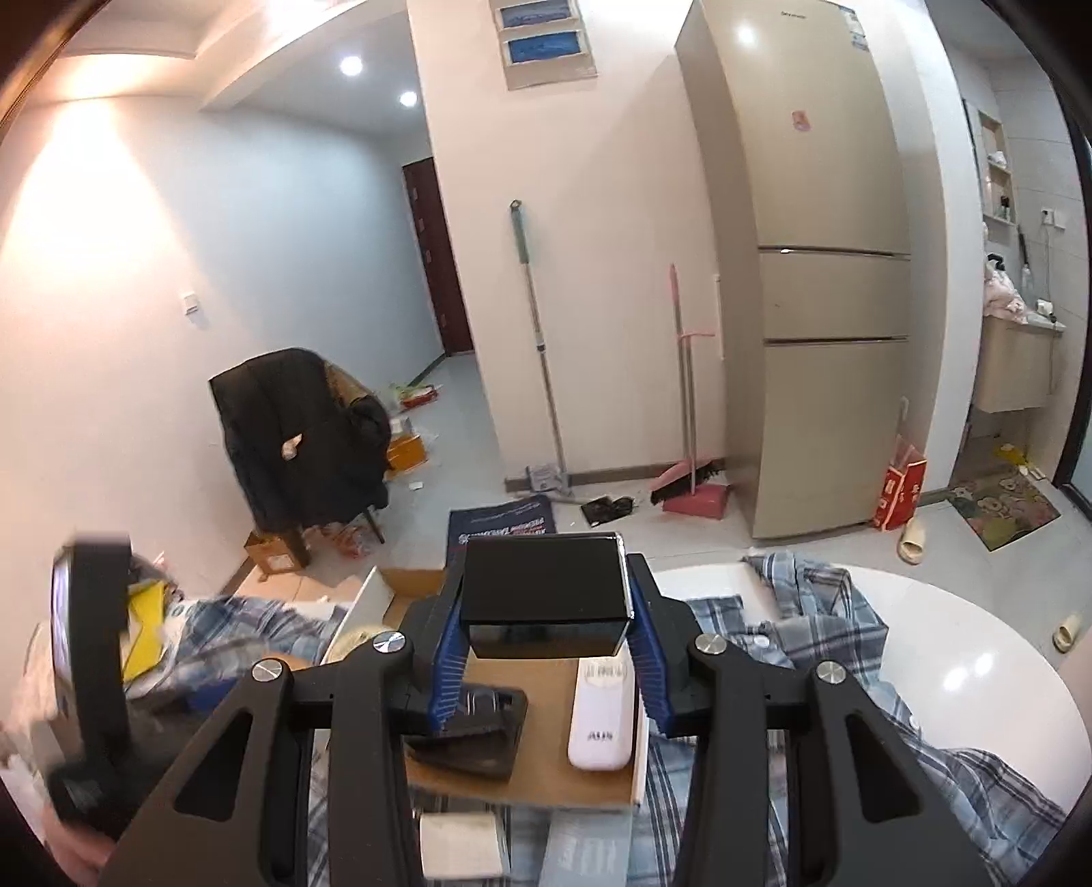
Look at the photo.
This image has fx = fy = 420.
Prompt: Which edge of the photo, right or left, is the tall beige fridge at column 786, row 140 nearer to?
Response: right

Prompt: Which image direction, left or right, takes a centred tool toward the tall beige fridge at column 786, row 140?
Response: right

